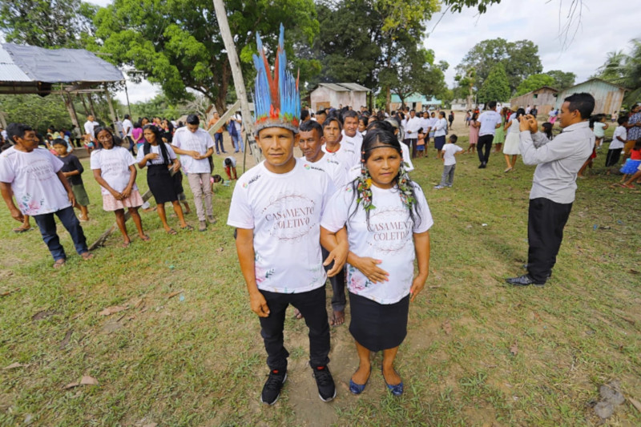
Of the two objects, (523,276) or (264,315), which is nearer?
(264,315)

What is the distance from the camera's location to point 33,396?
253cm

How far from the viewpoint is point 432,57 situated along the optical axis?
3619 cm

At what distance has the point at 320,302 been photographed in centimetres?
217

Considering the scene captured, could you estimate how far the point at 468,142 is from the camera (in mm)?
15359

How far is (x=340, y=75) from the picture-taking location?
1321 inches

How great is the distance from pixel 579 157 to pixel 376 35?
1487 inches

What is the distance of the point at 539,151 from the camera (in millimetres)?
3145

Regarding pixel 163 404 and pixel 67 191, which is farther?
pixel 67 191

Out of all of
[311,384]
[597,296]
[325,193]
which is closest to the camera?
[325,193]

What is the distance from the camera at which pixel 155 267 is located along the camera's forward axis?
450cm

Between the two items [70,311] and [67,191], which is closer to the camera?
[70,311]

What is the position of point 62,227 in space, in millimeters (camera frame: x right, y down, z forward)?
(-5675, 299, 6395)

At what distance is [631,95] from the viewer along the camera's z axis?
15.6m

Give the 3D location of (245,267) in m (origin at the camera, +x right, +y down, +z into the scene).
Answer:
(-0.51, 0.37, 1.98)

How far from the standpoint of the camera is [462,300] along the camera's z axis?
3.47 m

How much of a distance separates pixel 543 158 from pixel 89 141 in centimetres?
1778

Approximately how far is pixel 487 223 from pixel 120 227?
6.71 metres

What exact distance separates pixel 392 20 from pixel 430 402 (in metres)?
8.48

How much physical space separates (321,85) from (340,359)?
100.0 feet

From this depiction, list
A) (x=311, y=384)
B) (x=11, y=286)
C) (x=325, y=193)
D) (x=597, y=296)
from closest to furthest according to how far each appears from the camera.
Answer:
(x=325, y=193)
(x=311, y=384)
(x=597, y=296)
(x=11, y=286)

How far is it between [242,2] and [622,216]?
2098 centimetres

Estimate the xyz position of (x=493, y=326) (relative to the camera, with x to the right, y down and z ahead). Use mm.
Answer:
(1825, 1188, 3062)
